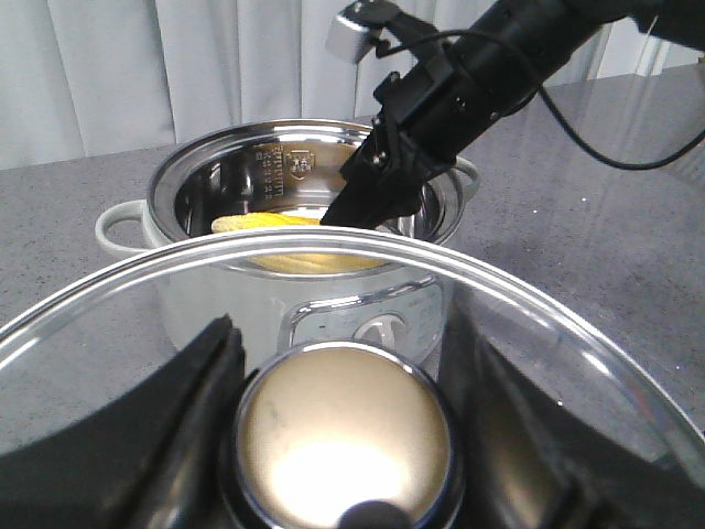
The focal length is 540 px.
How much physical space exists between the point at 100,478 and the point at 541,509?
2.17 inches

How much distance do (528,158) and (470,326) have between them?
0.720 meters

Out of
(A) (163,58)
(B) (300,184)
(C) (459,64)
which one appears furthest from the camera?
(A) (163,58)

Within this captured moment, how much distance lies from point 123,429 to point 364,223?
0.308 metres

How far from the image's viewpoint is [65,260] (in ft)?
1.747

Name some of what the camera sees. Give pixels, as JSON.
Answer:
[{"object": "glass lid", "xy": [131, 330]}]

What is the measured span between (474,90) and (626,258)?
0.355m

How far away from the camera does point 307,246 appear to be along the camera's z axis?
0.641ft

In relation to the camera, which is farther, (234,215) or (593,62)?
(593,62)

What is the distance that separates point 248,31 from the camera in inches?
28.08

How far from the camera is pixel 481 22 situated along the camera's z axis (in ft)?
1.059

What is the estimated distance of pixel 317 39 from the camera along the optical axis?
77.0cm

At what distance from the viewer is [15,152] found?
667 mm

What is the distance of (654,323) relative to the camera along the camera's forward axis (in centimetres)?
50.0

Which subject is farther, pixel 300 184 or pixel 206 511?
pixel 300 184

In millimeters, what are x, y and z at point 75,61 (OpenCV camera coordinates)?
(-324, -208, 635)

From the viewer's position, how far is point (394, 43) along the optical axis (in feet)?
1.184

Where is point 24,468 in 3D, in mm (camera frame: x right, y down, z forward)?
(-39, 27, 64)
